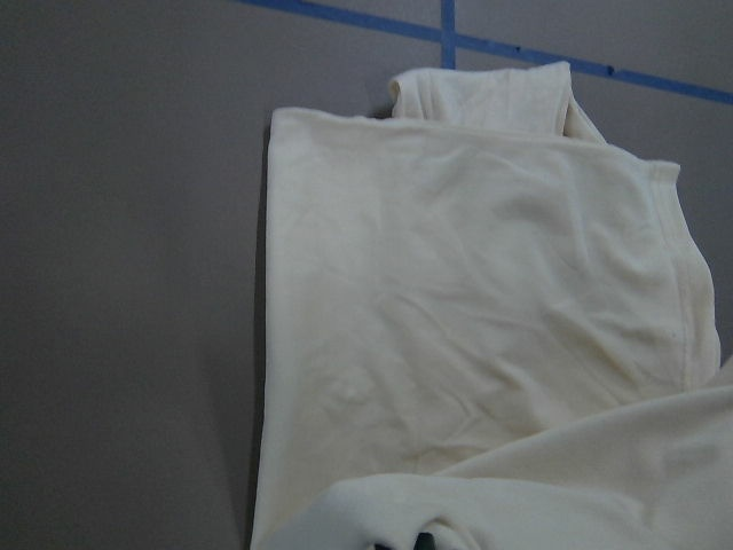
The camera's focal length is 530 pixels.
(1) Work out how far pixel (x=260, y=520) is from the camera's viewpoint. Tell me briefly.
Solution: Depth: 27.1cm.
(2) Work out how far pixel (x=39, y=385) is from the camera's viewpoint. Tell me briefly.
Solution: Depth: 25.6cm.
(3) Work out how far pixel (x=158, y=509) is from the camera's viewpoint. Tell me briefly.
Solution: Depth: 26.0cm.
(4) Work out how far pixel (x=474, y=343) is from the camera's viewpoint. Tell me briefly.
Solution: Depth: 31.4cm.
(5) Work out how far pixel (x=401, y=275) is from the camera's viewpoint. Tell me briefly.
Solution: Depth: 30.5cm.
